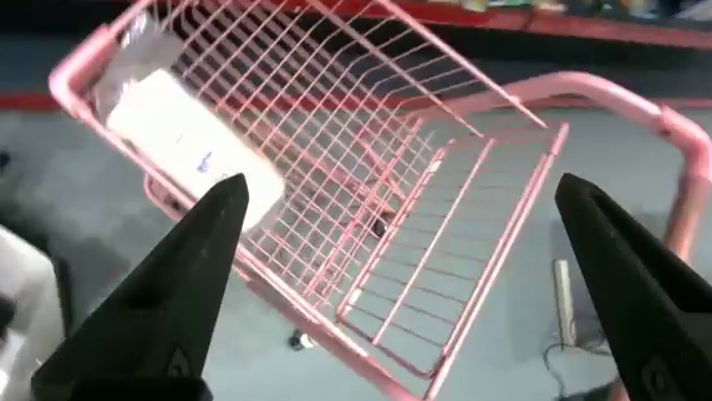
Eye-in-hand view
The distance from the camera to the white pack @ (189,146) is 37.4 centimetres.
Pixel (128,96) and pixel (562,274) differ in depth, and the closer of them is pixel (128,96).
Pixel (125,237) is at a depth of 103.3 centimetres.
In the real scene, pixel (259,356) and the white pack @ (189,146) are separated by 85.4 centimetres, point to point.
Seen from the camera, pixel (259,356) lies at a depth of 108.4 centimetres.
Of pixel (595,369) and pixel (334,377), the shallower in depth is pixel (334,377).
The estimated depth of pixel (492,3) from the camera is 79.2 centimetres.
